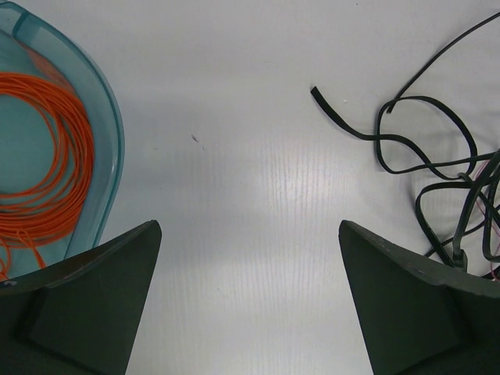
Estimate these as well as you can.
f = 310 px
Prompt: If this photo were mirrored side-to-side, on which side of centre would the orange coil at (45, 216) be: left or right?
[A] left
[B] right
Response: B

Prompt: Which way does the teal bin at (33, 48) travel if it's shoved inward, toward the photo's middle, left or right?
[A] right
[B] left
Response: A

